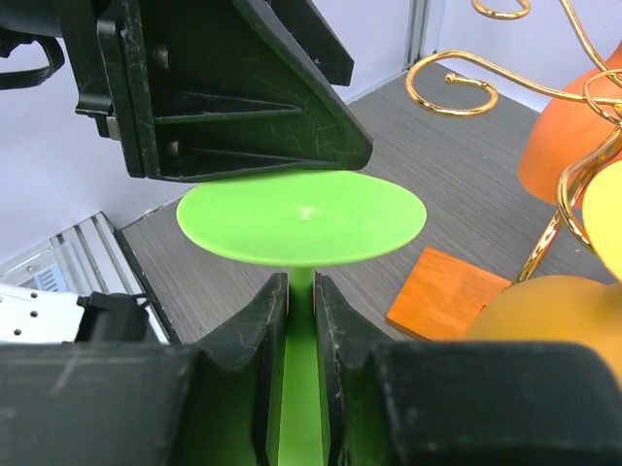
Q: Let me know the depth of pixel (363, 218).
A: Estimated at 12.0 cm.
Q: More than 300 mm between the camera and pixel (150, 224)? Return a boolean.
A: True
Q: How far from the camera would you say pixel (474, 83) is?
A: Looks like 19.6 cm.
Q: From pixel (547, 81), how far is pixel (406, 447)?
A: Best guess: 80.4 cm.
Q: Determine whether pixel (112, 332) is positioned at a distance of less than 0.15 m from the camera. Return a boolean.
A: False
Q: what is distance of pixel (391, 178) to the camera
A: Looks like 62.3 cm.
